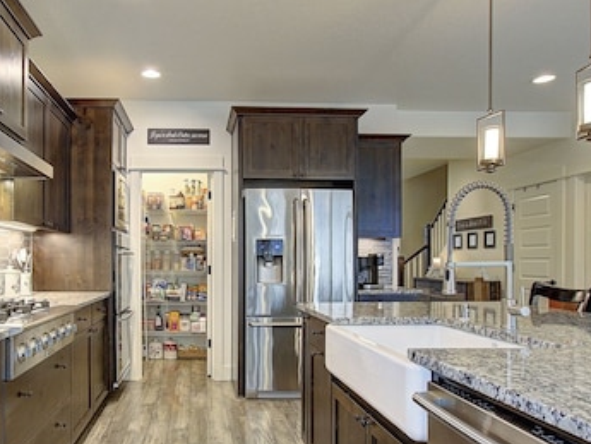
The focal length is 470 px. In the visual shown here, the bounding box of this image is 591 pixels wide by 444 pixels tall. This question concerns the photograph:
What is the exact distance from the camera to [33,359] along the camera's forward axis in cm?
178

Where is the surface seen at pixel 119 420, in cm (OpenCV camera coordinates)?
(-128, 144, 315)

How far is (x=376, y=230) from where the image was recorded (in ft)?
16.1

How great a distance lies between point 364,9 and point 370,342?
218cm

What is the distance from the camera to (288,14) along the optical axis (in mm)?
3002

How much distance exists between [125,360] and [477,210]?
5662 mm

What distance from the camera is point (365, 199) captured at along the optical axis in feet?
16.1

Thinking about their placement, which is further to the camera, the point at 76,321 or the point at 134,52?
the point at 134,52

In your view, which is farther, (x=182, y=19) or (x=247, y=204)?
(x=247, y=204)

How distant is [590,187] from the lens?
18.3 feet

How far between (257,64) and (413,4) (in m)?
1.20

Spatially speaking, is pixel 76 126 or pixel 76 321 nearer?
pixel 76 321

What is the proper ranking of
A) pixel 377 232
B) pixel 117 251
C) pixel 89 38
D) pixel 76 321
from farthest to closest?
pixel 377 232 > pixel 117 251 > pixel 89 38 > pixel 76 321

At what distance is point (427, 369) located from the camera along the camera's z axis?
1.32 m

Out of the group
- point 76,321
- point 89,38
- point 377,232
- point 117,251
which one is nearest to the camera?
point 76,321

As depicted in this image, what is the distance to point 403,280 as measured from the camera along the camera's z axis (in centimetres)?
870

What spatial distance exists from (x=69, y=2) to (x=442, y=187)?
7.20m

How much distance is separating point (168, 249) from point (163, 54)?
2525 mm

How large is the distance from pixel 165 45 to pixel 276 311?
2258 millimetres

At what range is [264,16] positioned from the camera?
2.99m

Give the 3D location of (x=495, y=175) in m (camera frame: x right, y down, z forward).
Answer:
(2.60, -0.60, 6.94)

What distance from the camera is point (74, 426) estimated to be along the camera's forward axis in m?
2.50

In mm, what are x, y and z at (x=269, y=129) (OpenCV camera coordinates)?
(-258, -793, 4118)
